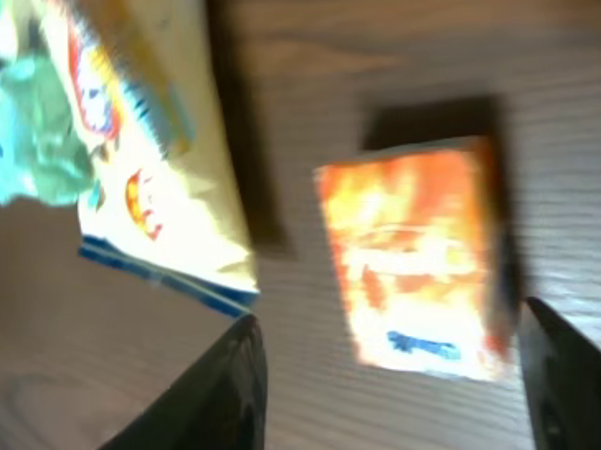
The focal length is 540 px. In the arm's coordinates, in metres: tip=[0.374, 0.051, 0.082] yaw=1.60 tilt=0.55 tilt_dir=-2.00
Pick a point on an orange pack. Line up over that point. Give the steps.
Orange pack: at (405, 200)
Where the gripper would land: (493, 236)
Offset right in the image ≈ -0.023 m
Offset up in the image ≈ 0.011 m
Image right, in the arm's axes = (cos(yaw), sin(yaw)) = (cos(1.60), sin(1.60)) = (-0.029, 1.000)
Image up, in the arm's axes = (-sin(yaw), cos(yaw)) = (-1.000, -0.029)
Move = offset right × image right + offset up × image up = -0.023 × (-0.029, 1.000) + 0.011 × (-1.000, -0.029) = (-0.010, -0.023) m
Goal = tip + move = (0.374, 0.051) + (-0.010, -0.023) = (0.364, 0.028) m
Length of the move = √((-0.010)² + (-0.023)²) = 0.025 m
Already lined up (within 0.02 m)? 0.025 ≥ 0.02, so no
